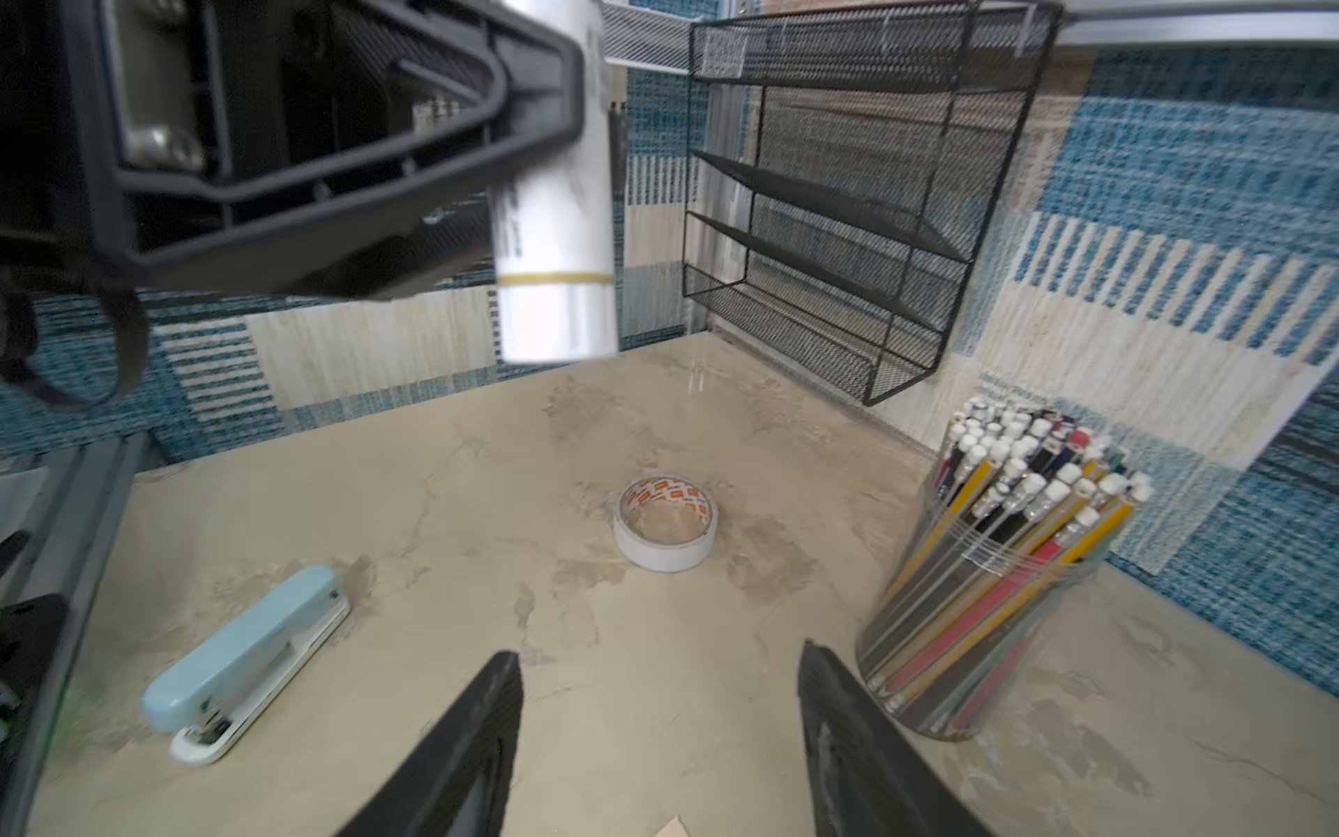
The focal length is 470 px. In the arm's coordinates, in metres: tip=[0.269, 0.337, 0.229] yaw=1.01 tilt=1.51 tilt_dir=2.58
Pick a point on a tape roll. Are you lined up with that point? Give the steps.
Tape roll: at (664, 522)
Spot straight below the gripper: below the picture
Gap right in the picture ~ 0.020 m
Gap up in the picture ~ 0.269 m
Picture right, in the arm's axes = (cos(yaw), sin(yaw)) = (cos(1.01), sin(1.01)) = (0.532, 0.847)
Picture up, in the arm's axes = (-sin(yaw), cos(yaw)) = (-0.847, 0.532)
Move = gap right * picture right + gap up * picture up = 0.020 * (0.532, 0.847) + 0.269 * (-0.847, 0.532) = (-0.217, 0.160) m
New position = tip + move = (0.269, 0.337) + (-0.217, 0.160) = (0.052, 0.497) m
Distance to move = sqrt((-0.217)**2 + 0.160**2) = 0.270 m
Lined up (within 0.02 m)? 0.270 >= 0.02, so no
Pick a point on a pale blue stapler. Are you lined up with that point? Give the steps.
Pale blue stapler: at (246, 663)
Spot straight below the gripper: below the picture
Gap right in the picture ~ -0.223 m
Gap up in the picture ~ 0.110 m
Picture right, in the arm's axes = (cos(yaw), sin(yaw)) = (cos(1.01), sin(1.01)) = (0.532, 0.847)
Picture up, in the arm's axes = (-sin(yaw), cos(yaw)) = (-0.847, 0.532)
Move = gap right * picture right + gap up * picture up = -0.223 * (0.532, 0.847) + 0.110 * (-0.847, 0.532) = (-0.212, -0.130) m
New position = tip + move = (0.269, 0.337) + (-0.212, -0.130) = (0.057, 0.207) m
Distance to move = sqrt((-0.212)**2 + (-0.130)**2) = 0.249 m
Lined up (within 0.02 m)? 0.249 >= 0.02, so no
